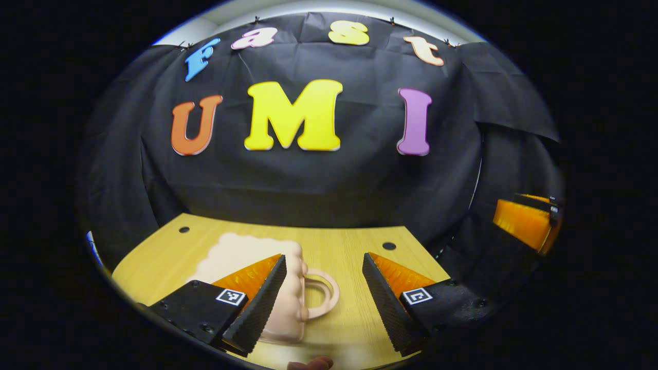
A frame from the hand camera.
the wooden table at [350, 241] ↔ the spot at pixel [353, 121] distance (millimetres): 475
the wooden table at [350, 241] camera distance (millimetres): 551
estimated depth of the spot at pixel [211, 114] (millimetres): 462
